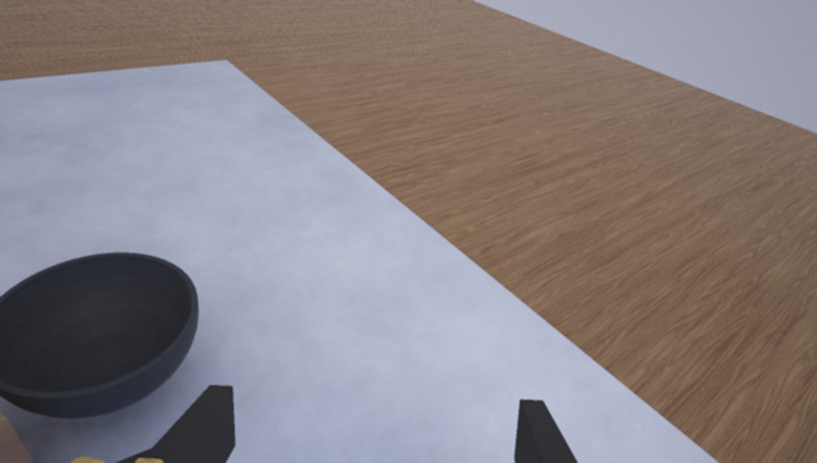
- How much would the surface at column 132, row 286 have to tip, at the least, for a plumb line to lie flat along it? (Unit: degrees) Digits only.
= 24
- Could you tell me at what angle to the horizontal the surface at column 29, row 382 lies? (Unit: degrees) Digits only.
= 52
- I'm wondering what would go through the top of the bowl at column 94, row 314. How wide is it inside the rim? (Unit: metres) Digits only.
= 0.092
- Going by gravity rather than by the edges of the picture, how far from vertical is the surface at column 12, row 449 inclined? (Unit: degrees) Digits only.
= 0
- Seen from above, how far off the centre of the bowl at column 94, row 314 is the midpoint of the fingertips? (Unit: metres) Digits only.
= 0.166
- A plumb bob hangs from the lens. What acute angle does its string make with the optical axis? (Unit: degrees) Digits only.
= 54
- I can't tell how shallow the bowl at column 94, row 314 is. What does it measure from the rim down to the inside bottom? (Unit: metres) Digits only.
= 0.043
